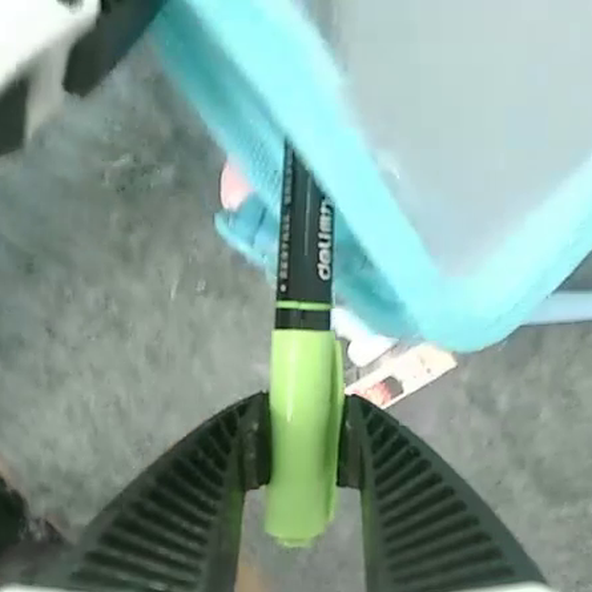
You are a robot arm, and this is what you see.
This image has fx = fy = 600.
What depth does the camera see the black-barrelled marker near (302, 339) at in cm?

about 12.9cm

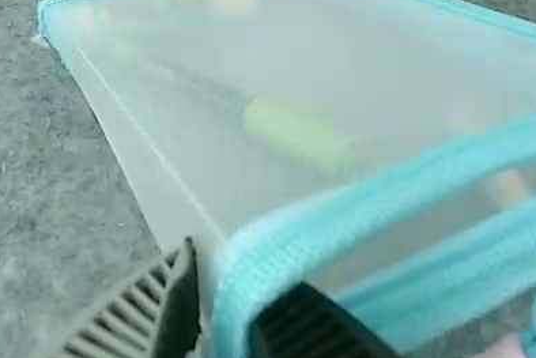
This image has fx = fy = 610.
What depth does the camera see the green grip near (295, 131) at in cm?

about 19.7cm

